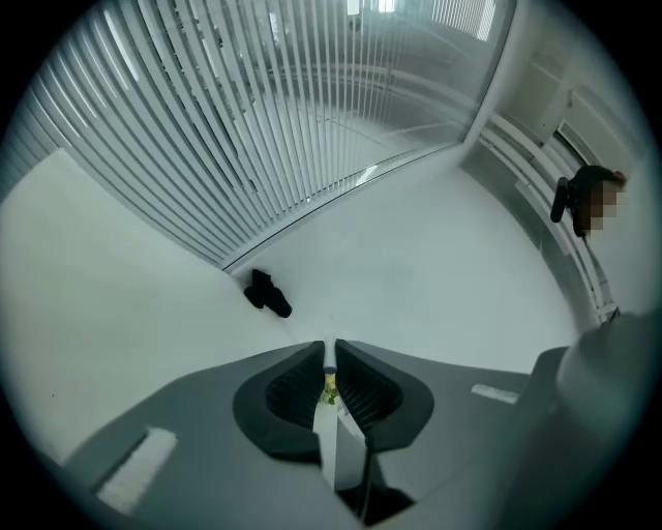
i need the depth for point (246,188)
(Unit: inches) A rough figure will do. 13 in
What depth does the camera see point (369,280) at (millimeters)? 736 mm
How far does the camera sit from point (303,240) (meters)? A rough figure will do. 0.62 m
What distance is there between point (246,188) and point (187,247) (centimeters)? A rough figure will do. 22 cm
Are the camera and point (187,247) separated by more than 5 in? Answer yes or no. Yes
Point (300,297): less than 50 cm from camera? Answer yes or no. No
